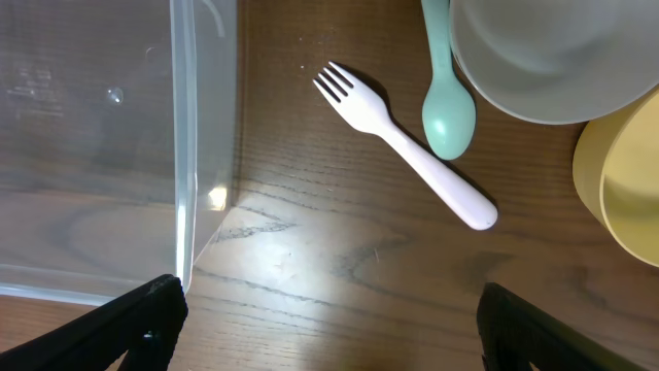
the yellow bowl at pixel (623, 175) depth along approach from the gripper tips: 13 centimetres
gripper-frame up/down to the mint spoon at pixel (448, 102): up by 3 centimetres
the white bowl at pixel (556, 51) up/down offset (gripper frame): up by 6 centimetres
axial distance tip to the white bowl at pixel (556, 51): 15 centimetres
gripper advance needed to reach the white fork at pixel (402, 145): 15 centimetres
